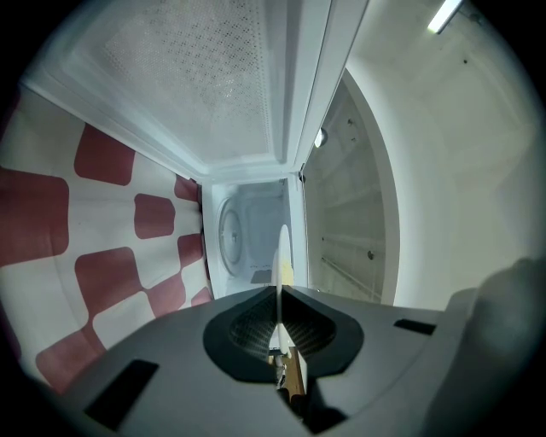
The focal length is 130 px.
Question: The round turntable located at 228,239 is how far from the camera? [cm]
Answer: 34.1 cm

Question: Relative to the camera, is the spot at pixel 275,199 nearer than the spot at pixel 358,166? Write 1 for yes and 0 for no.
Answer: 1

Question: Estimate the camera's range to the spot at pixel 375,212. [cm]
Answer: 260.4 cm

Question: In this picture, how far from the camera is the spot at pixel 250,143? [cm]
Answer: 17.6 cm

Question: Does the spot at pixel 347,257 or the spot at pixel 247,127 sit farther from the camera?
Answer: the spot at pixel 347,257

